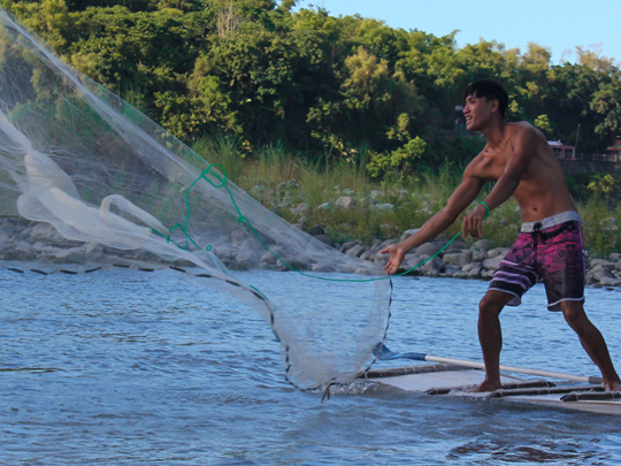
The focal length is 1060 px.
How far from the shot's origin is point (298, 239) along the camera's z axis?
6.17 meters

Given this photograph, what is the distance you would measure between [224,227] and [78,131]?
0.98 meters

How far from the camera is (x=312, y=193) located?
2219 cm

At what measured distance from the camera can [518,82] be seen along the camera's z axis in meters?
66.5

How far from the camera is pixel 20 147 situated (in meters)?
5.68

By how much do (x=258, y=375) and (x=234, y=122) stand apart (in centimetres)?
3495

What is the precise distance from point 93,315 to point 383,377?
504cm

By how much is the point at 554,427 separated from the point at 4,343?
5112mm

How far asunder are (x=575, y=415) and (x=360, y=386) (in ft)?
5.21

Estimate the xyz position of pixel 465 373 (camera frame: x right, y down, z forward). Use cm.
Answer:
(121, 110, 838)

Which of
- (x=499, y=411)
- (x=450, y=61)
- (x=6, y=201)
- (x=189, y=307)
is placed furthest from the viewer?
(x=450, y=61)

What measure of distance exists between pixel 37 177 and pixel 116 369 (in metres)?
3.19

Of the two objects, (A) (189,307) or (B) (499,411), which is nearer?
(B) (499,411)

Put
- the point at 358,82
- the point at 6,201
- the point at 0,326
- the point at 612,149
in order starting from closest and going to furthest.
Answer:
1. the point at 6,201
2. the point at 0,326
3. the point at 358,82
4. the point at 612,149

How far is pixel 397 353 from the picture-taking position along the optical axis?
362 inches

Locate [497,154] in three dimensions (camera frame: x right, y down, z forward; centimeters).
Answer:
(116, -49, 654)

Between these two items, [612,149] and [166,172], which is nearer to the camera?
[166,172]

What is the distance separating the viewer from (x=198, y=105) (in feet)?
138

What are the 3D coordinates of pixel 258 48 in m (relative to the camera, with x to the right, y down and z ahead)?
(-2.20, -7.74, 44.32)

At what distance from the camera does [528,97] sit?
6479 centimetres

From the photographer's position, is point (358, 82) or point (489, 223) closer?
point (489, 223)

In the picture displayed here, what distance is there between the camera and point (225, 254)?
6215 millimetres

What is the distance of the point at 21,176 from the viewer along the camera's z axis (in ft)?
18.6
